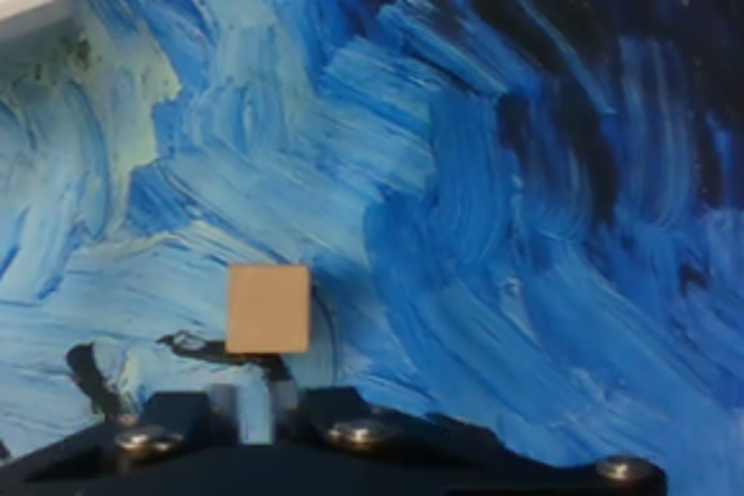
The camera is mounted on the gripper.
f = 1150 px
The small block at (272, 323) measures 1.1 inches across.
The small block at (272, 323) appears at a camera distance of 15.8 inches.
